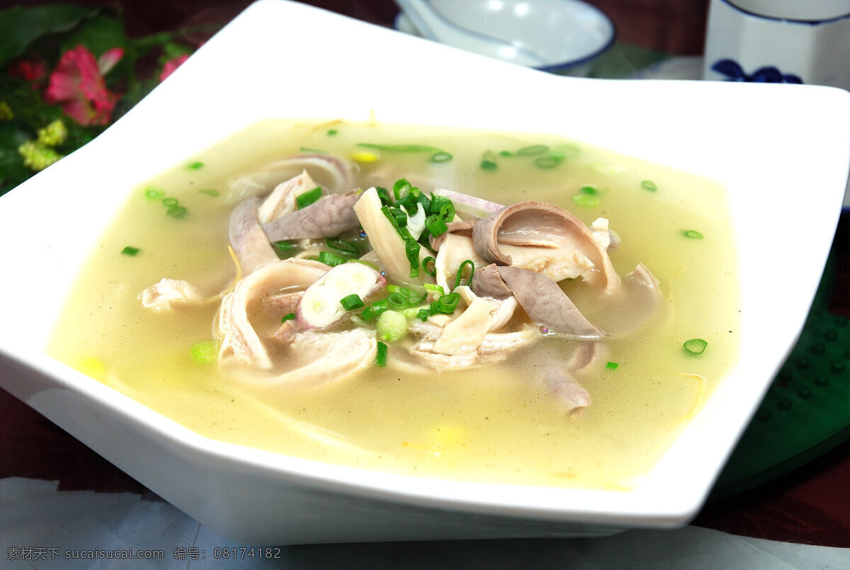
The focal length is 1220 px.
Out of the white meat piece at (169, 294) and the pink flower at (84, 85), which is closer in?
the white meat piece
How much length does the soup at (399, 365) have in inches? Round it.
8 inches
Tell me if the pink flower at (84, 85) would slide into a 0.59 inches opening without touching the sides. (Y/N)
N
